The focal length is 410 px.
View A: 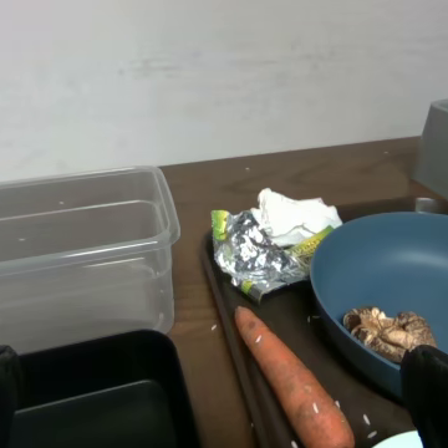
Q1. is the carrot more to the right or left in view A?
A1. right

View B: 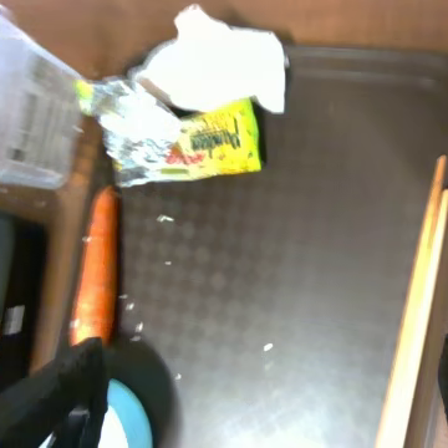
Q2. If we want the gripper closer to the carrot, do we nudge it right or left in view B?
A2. left

